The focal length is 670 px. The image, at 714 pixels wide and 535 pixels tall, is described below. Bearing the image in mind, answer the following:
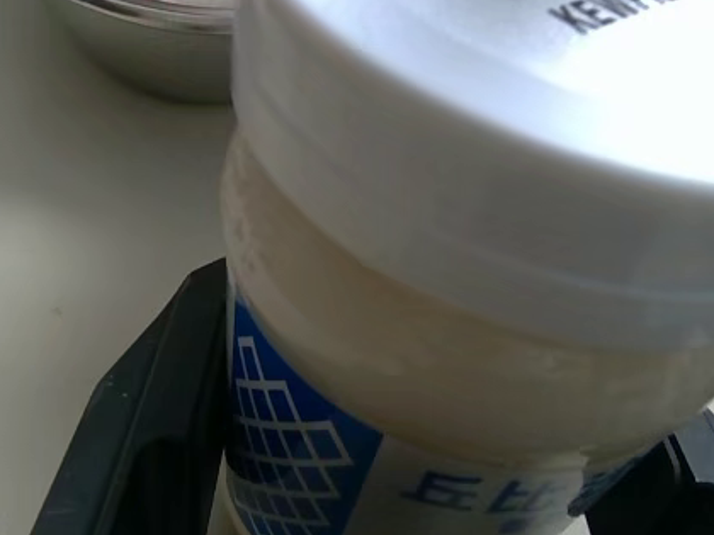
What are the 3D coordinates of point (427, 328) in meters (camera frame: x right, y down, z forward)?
(0.006, 0.005, 0.055)

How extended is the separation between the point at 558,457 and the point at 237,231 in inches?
1.41

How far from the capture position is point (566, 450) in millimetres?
60

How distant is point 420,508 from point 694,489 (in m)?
0.029

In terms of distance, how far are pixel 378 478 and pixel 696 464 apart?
0.113ft

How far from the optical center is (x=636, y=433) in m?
0.060

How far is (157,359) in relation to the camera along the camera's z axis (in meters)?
0.073

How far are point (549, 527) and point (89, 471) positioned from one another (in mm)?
49

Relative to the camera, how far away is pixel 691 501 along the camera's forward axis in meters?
0.071

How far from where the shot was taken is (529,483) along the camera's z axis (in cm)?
6.4

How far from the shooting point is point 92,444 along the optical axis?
0.065 meters

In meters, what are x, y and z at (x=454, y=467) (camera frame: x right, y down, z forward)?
(0.009, 0.018, 0.062)

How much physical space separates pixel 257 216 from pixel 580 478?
39 millimetres

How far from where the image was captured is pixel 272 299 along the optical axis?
6.0 cm

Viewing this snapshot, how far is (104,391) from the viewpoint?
0.070 metres

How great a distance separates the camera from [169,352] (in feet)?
0.243

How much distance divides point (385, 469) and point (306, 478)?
0.010 meters

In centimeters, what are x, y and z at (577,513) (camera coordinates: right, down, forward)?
(2.5, 2.8, 7.5)
